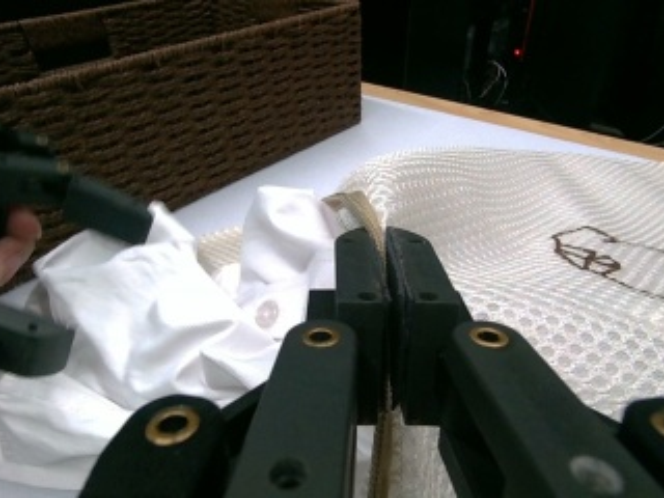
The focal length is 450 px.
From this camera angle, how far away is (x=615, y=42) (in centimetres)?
122.8

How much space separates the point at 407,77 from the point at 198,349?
151.6 centimetres

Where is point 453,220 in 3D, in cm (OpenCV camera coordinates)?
(5.8, -1.3, 21.4)

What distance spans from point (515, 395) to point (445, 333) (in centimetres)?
2.1

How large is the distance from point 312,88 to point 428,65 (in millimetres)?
1230

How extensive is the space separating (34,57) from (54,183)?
368 millimetres

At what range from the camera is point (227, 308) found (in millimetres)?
187

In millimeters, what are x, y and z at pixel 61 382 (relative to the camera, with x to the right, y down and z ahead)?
(-112, 55, 187)

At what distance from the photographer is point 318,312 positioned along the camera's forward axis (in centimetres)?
8.8

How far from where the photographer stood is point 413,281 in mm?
84

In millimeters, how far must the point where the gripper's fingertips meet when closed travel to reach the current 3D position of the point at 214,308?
96

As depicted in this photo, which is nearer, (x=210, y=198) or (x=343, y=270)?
(x=343, y=270)

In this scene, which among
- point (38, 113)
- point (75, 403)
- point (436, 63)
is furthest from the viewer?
point (436, 63)

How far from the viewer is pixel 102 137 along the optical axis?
307 millimetres

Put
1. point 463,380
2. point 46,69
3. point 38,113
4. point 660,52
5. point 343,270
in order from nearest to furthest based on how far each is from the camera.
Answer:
point 463,380
point 343,270
point 38,113
point 46,69
point 660,52

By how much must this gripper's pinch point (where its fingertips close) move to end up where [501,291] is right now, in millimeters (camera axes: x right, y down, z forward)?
(67, 13, 94)

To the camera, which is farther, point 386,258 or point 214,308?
point 214,308

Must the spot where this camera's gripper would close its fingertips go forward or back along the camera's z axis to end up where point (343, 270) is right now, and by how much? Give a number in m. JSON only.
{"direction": "back", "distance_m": 0.020}

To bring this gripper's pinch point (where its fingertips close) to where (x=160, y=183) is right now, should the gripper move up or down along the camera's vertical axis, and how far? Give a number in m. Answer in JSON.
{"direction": "up", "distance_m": 0.057}

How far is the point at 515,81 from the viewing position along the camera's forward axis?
5.418 ft

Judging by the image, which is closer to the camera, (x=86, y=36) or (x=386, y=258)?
(x=386, y=258)

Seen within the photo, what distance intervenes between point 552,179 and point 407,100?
1.026ft

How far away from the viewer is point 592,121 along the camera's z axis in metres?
1.350

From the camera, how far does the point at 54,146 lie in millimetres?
289

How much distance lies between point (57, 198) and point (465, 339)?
0.673ft

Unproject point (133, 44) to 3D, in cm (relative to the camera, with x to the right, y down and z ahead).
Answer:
(-23.2, -24.0, 53.0)

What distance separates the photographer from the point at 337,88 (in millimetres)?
440
